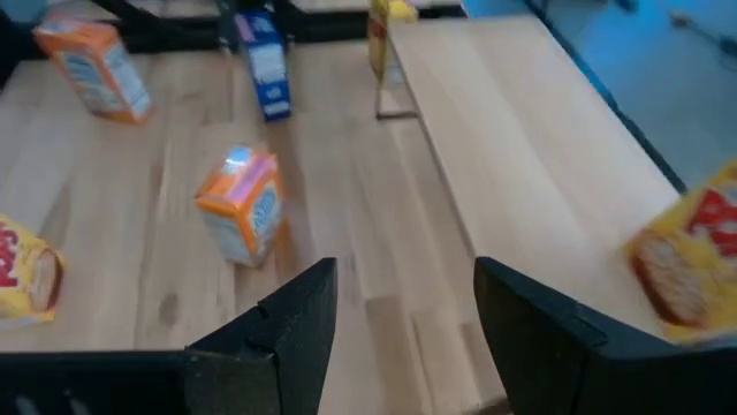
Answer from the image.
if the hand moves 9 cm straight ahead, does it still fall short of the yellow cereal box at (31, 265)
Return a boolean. true
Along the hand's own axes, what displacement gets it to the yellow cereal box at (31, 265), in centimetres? 33 to the left, 12 down and 21 forward
